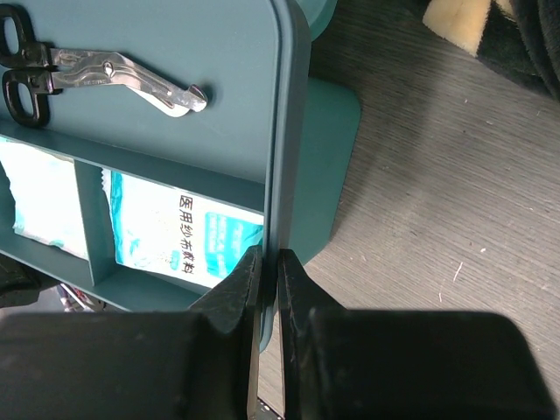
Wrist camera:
Input: Looking at this photo, what's the depth of pixel (452,199)?
Output: The camera is 25.4 cm from pixel (452,199).
Input: Which sits closer to the camera, pixel (384,88) or pixel (255,148), in this frame?
Output: Pixel (255,148) is closer.
Input: Where along the depth axis is pixel (108,127), counting from the camera?
Output: Around 17.9 cm.
Input: Say the depth of pixel (491,80).
Output: Depth: 22.6 cm.
Input: checking depth order, pixel (169,288) or pixel (283,128) nearer the camera?
Output: That's pixel (283,128).
Input: How far is pixel (283,128) from pixel (491,80)?
Output: About 19.5 cm.
